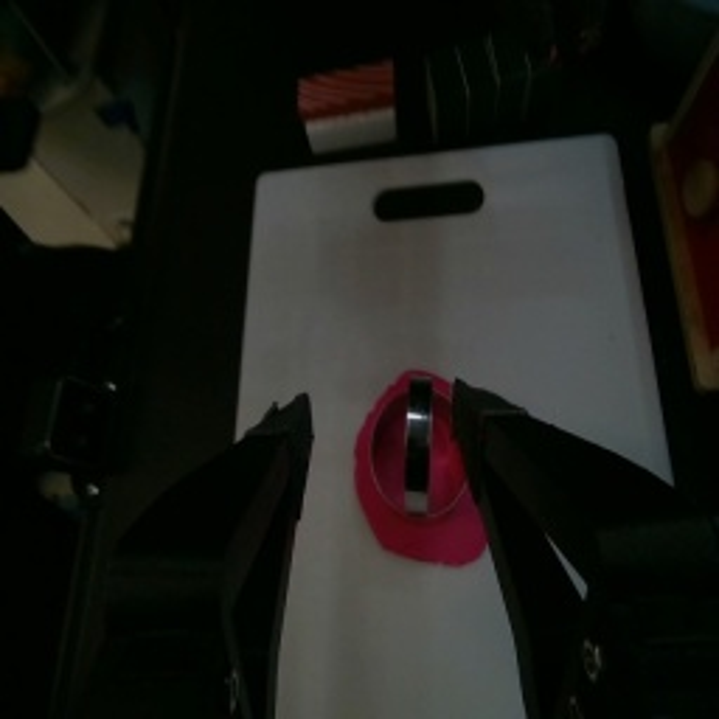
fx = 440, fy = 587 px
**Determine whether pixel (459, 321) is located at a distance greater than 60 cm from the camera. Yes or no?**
No.

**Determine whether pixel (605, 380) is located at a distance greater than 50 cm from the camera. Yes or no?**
No.

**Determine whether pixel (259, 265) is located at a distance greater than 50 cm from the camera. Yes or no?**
No.

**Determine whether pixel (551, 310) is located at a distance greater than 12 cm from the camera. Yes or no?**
Yes.

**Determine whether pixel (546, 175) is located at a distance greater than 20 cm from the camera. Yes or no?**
Yes.

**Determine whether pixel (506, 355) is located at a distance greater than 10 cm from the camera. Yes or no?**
Yes.

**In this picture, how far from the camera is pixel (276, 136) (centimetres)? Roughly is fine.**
42 cm.

